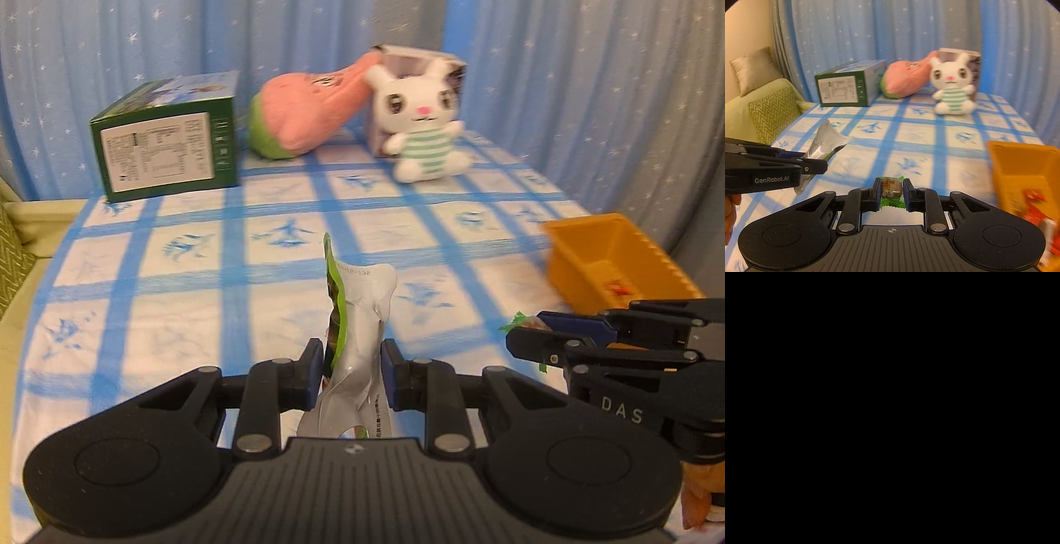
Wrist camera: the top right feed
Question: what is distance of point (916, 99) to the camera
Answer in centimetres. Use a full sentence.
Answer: Relative to the camera, point (916, 99) sits at a depth of 53.6 centimetres.

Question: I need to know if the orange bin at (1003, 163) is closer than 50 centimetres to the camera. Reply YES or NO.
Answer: YES

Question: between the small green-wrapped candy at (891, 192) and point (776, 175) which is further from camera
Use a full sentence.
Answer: Comparing how far the small green-wrapped candy at (891, 192) and point (776, 175) are from the camera, the farther is the small green-wrapped candy at (891, 192).

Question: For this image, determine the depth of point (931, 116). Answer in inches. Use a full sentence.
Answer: From where the picture was taken, point (931, 116) is about 17.0 inches away.

